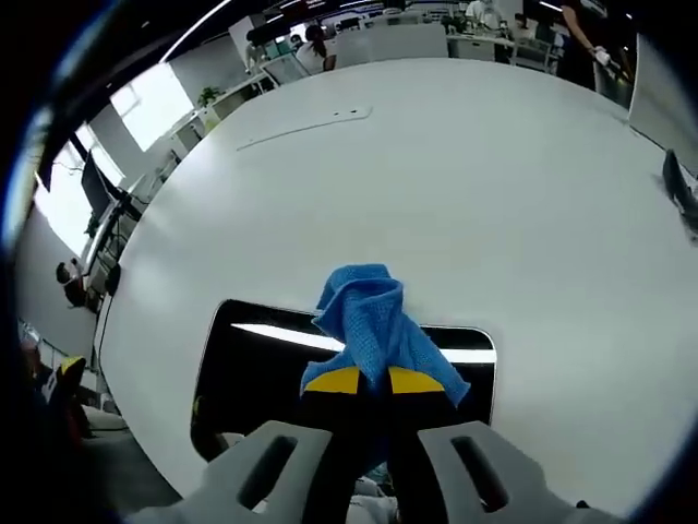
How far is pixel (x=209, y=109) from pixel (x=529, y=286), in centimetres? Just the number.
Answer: 428.7
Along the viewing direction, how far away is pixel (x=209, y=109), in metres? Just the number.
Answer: 2.444
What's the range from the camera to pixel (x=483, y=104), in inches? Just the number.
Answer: 10.8
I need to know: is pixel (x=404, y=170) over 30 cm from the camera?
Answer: No.
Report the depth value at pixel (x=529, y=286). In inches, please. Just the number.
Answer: 5.1
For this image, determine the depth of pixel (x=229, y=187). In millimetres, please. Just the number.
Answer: 302
